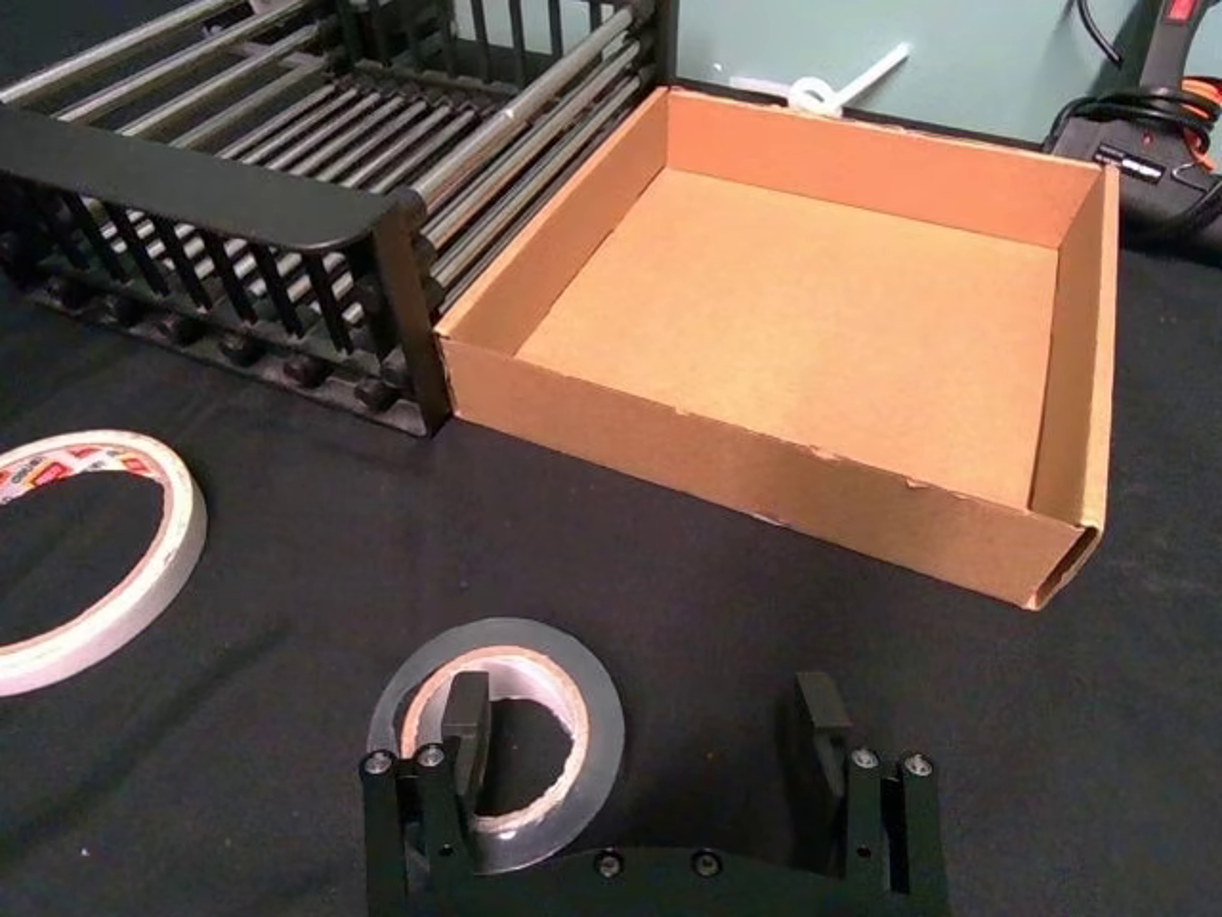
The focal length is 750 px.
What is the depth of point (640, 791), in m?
0.187
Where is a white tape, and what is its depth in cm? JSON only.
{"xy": [107, 625], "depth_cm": 21.1}
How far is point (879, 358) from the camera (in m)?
0.289
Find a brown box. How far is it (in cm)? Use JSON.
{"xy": [833, 329], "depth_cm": 30.1}
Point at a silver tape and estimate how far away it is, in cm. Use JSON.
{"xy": [537, 663], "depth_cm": 19.7}
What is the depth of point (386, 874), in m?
0.136
